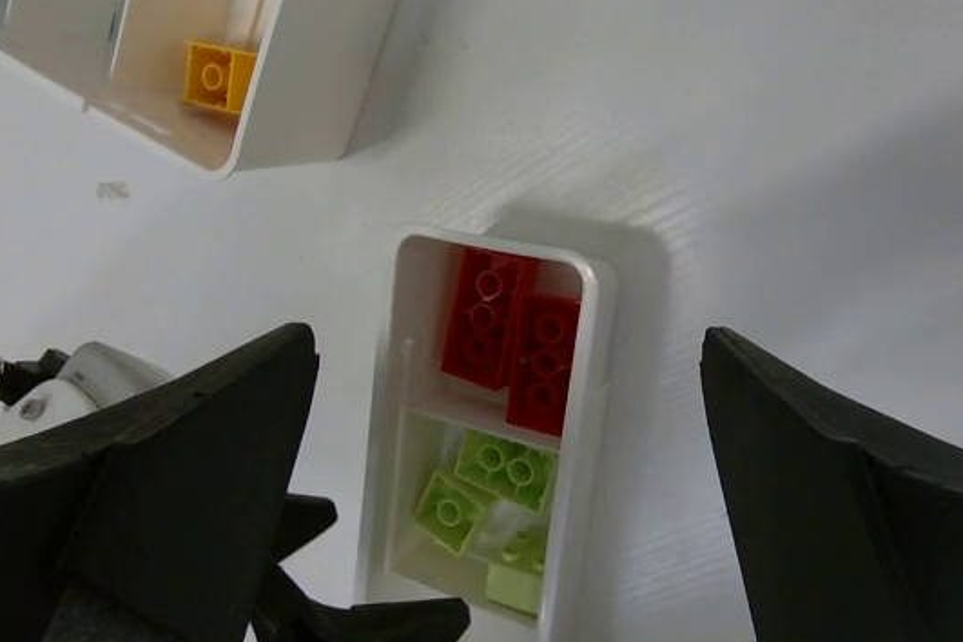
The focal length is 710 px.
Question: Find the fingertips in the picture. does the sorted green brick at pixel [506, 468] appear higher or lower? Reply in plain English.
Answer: In the picture, the sorted green brick at pixel [506, 468] appears lower than the fingertips.

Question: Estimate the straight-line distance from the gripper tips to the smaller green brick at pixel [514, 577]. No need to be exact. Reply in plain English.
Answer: Measured at the fingertips, my distance to the smaller green brick at pixel [514, 577] is 22 cm.

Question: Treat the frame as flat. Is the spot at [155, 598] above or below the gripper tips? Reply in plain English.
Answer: In the frame, the spot at [155, 598] is below the gripper tips.

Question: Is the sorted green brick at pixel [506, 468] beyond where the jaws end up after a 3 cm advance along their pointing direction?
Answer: yes

